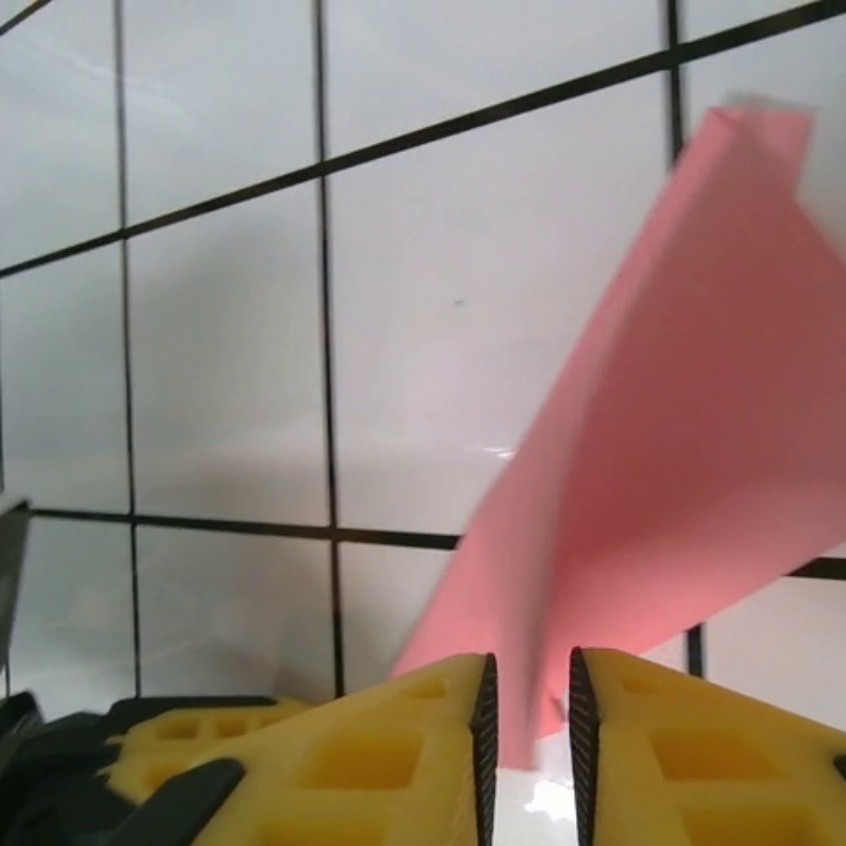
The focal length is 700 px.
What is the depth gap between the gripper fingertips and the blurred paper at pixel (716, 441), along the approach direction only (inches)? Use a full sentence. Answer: For the fingertips to be even with the blurred paper at pixel (716, 441), the arm must advance 2.1in.
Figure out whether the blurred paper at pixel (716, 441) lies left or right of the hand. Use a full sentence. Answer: The lateral correction needed for the blurred paper at pixel (716, 441) is to the right.
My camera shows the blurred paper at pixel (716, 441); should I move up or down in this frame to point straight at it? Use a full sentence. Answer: The gripper, to aim squarely at the blurred paper at pixel (716, 441), must move in the image up.
